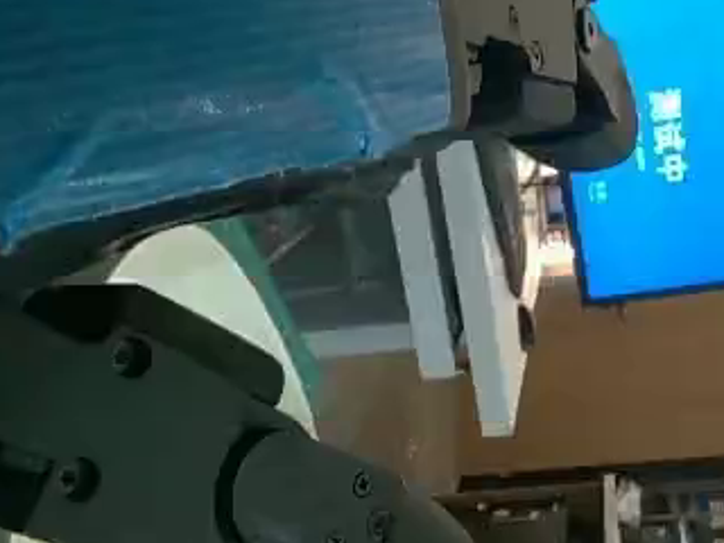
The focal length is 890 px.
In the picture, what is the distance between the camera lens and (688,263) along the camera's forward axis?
5.104ft

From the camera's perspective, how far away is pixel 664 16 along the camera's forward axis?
138.2 centimetres

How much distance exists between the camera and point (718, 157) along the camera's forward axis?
1.462m

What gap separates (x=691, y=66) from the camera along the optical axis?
1.406m

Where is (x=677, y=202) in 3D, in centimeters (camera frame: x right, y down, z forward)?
(55.2, -12.2, 151.3)

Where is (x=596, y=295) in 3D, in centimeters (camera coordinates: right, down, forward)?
(43.8, 4.4, 162.3)

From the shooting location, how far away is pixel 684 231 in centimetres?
153.3

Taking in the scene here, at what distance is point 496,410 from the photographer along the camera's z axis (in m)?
1.510

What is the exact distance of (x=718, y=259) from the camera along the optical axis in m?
1.539

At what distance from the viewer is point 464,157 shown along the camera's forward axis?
1.401m

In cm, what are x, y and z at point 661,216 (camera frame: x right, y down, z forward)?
(53.0, -9.9, 153.0)

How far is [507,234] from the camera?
161.2 centimetres
